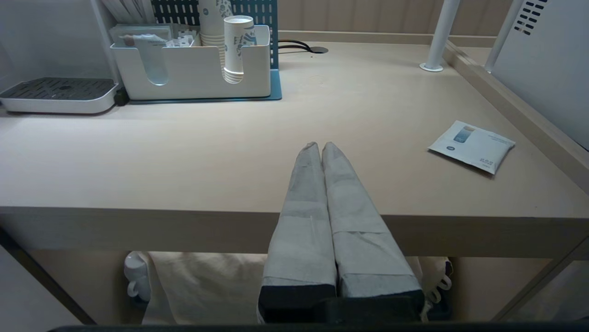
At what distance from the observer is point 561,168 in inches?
17.70

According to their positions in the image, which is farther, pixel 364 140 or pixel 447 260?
pixel 447 260

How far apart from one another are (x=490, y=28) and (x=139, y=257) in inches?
45.93

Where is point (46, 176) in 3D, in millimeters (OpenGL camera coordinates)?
(-353, -10, -423)

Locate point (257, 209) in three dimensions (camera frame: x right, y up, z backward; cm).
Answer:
(-4.6, -5.0, -37.8)

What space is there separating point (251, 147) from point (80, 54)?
0.40 meters

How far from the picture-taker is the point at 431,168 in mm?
449

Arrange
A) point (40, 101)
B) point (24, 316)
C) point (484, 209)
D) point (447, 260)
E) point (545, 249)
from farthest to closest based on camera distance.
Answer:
point (447, 260) → point (40, 101) → point (24, 316) → point (545, 249) → point (484, 209)

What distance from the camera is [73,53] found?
1.888 feet

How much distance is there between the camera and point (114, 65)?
561 millimetres

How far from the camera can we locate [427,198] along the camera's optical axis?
40.1 cm

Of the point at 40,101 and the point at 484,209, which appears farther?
the point at 40,101

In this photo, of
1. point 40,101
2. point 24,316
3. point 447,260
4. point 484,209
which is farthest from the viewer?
point 447,260

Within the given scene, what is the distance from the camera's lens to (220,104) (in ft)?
1.93

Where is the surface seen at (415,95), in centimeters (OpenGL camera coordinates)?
(26.0, 15.8, -63.6)

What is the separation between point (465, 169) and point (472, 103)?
24.1 cm

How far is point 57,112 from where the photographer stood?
553 millimetres

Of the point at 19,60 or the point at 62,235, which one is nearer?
the point at 62,235

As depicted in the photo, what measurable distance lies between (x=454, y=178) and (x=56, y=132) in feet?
2.12

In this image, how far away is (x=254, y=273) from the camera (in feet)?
2.28

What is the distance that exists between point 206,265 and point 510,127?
69.0 centimetres

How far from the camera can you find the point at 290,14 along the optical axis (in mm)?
874

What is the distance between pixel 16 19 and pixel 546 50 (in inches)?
37.77
